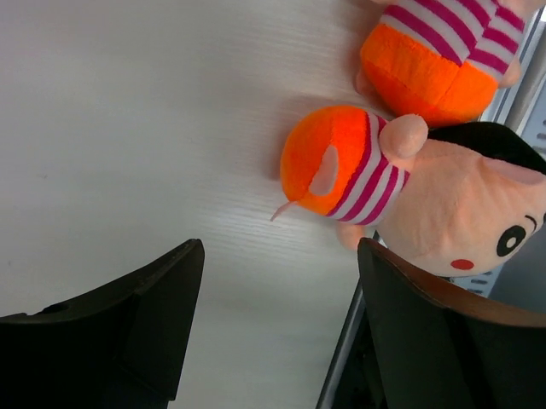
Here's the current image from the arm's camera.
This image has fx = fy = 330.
Point x=160, y=83: less than 50 cm from camera? (yes/no) Yes.
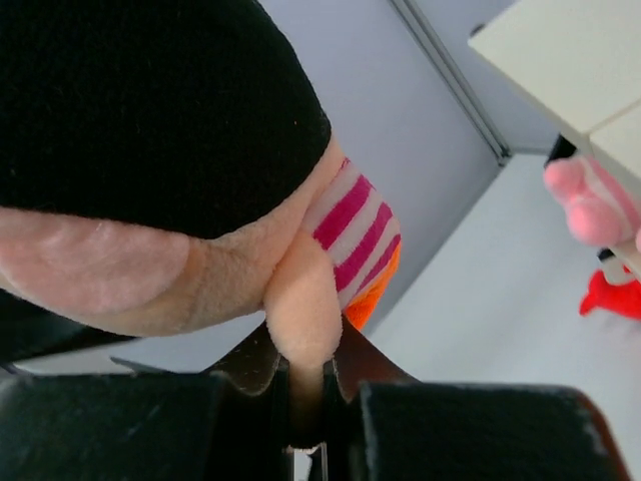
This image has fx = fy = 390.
Point x=170, y=214: less than 5 cm from camera? (yes/no) No.
